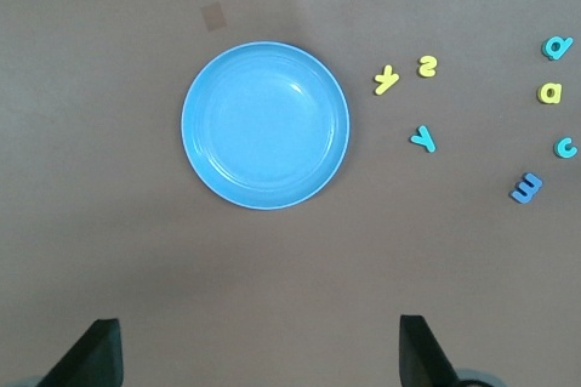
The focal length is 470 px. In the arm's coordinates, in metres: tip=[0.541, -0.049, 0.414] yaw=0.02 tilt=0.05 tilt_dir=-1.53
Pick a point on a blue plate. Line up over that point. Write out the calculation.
Blue plate: pixel (266, 124)
Spot straight below the gripper: (283, 152)
Error right in the picture: about -0.020 m
Error up in the picture: about 0.034 m
Picture right, in the arm's axes = (cos(yaw), sin(yaw)) = (cos(0.02), sin(0.02)) = (1.000, 0.020)
Picture up, in the arm's axes = (-sin(yaw), cos(yaw)) = (-0.020, 1.000)
Move = error right * picture right + error up * picture up = -0.020 * (1.000, 0.020) + 0.034 * (-0.020, 1.000) = (-0.021, 0.034) m
Goal = tip + move = (0.541, -0.049) + (-0.021, 0.034) = (0.520, -0.015) m
Length of the move = sqrt((-0.021)^2 + 0.034^2) = 0.040 m
Lined up to begin with (within 0.02 m)? 0.040 >= 0.02, so no
